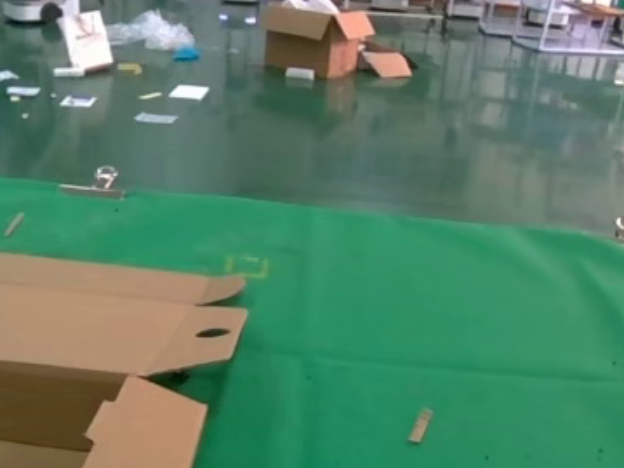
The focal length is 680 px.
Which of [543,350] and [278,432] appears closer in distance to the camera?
[278,432]

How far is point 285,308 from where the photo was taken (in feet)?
1.887

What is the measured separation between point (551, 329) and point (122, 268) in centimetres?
37.5

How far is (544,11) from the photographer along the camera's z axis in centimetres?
515.6

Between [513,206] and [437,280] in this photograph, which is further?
[513,206]

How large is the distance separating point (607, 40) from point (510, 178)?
2.845m

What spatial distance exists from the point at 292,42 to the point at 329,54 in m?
0.241

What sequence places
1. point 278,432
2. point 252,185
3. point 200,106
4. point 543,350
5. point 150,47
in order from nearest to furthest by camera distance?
point 278,432
point 543,350
point 252,185
point 200,106
point 150,47

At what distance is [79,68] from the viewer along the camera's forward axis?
12.050 feet

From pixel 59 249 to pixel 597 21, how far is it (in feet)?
18.189

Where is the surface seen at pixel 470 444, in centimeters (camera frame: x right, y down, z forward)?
(10.2, 13.6, 45.2)

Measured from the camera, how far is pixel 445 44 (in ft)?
16.253

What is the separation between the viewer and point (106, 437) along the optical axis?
0.342 metres

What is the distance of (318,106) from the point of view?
3.570m

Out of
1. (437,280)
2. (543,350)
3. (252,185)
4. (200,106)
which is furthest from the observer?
(200,106)

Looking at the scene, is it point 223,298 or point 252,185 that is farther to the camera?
point 252,185

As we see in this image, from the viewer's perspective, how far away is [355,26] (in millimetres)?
4079

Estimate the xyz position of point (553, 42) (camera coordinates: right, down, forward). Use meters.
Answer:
(1.755, -1.394, 4.977)

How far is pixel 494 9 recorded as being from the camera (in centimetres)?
550.0

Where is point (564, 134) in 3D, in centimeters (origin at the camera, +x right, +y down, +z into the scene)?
(126.6, -50.1, 346.9)

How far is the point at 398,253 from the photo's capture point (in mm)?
680

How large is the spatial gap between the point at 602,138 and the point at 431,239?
3078 mm

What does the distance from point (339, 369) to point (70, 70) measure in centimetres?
361.8
